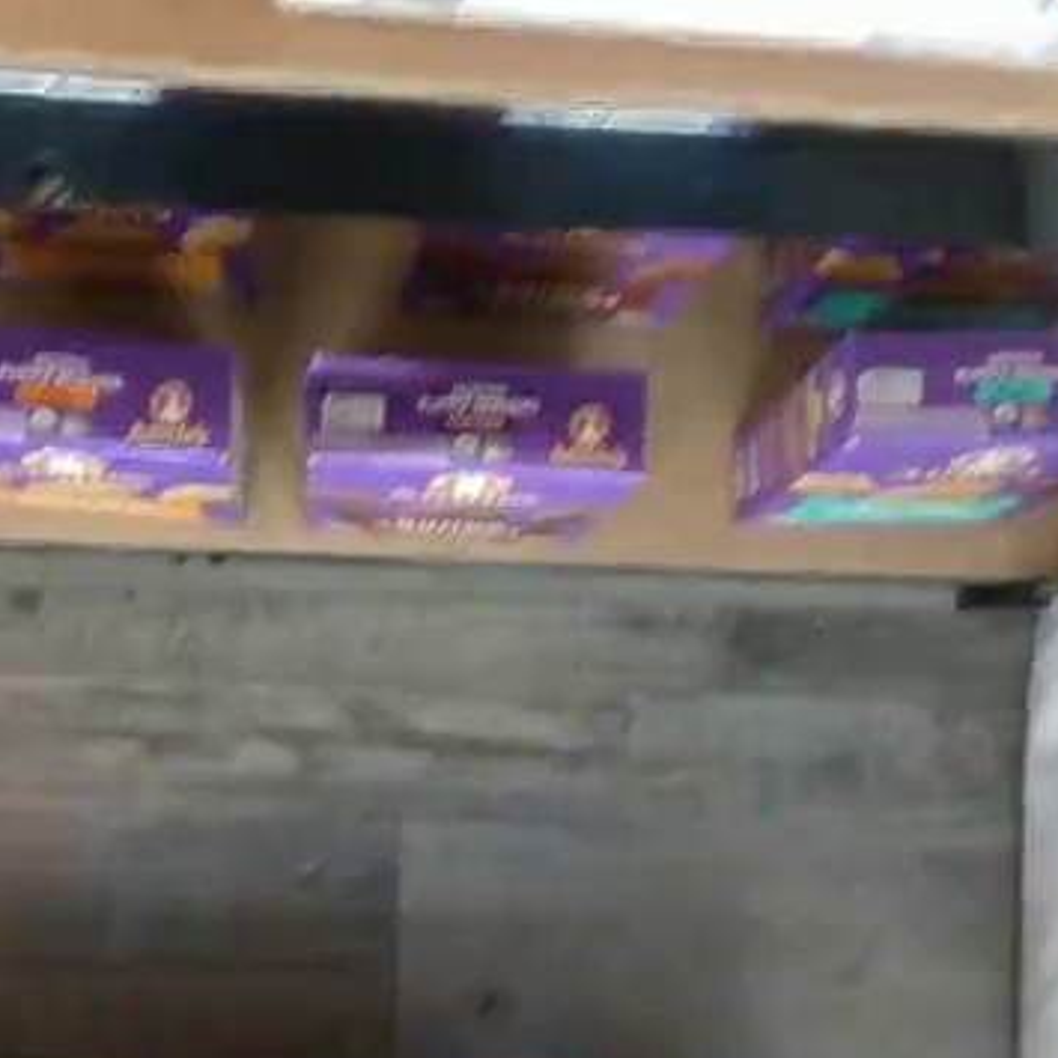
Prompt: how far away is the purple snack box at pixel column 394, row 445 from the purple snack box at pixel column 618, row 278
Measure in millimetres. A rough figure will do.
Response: 190 millimeters

